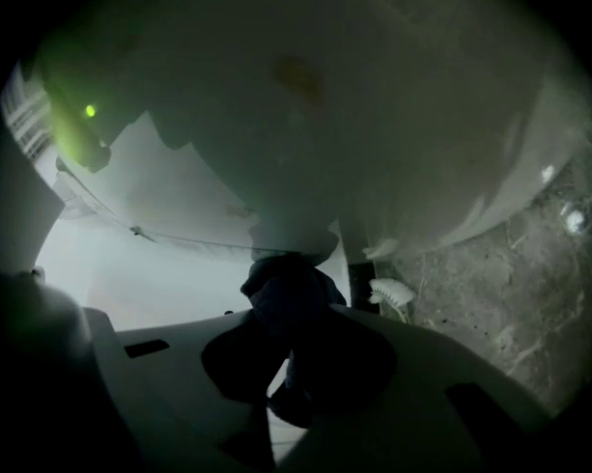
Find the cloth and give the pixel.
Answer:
(290, 283)

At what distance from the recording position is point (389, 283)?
0.295 meters

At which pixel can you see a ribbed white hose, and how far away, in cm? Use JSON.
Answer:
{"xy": [390, 292], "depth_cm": 27.3}

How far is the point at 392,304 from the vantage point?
0.840 feet

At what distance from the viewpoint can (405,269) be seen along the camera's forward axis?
28.3cm

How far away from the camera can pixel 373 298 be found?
1.067ft

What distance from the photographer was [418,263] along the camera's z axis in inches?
9.86

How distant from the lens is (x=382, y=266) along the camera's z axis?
35.3 centimetres

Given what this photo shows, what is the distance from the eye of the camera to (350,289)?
0.336m
